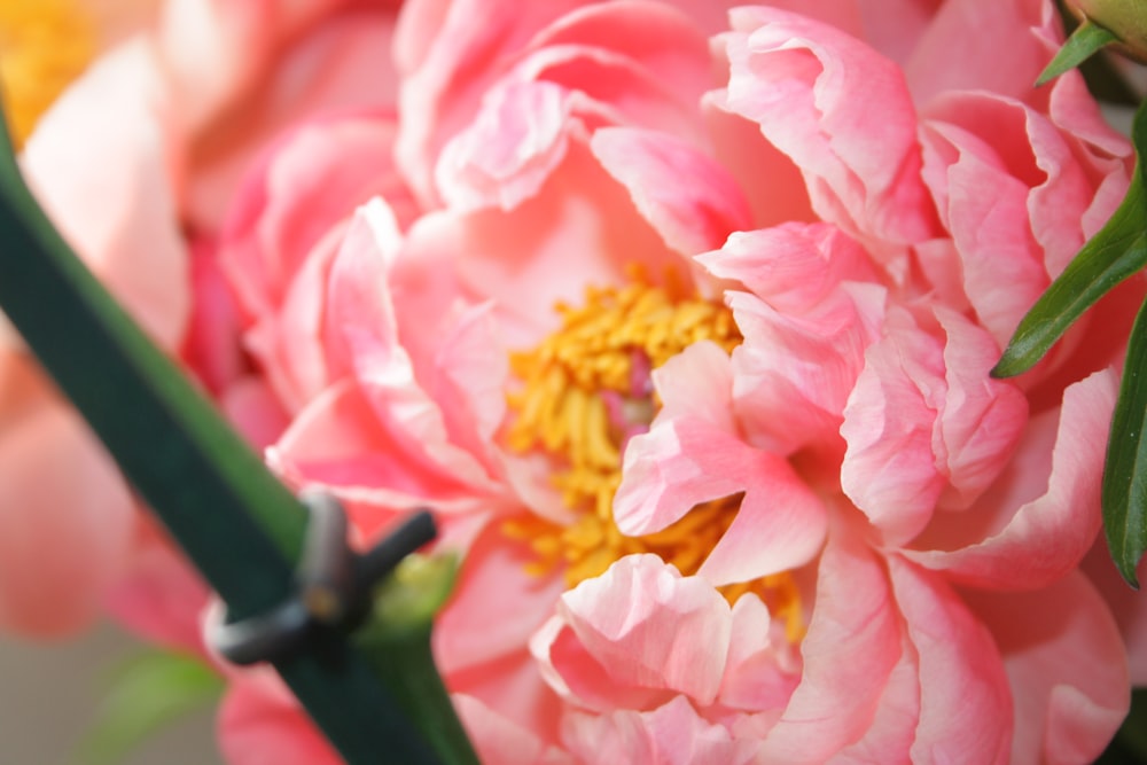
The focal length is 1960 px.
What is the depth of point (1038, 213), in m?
0.239
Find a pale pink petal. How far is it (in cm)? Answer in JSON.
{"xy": [123, 185], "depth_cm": 30.7}
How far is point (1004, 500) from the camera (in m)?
0.253
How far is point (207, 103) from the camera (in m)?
0.322
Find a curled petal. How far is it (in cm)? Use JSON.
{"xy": [832, 118], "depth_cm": 24.2}
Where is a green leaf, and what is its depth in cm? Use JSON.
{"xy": [1077, 49], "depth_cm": 23.7}
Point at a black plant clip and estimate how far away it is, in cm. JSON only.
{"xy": [321, 585], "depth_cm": 20.6}
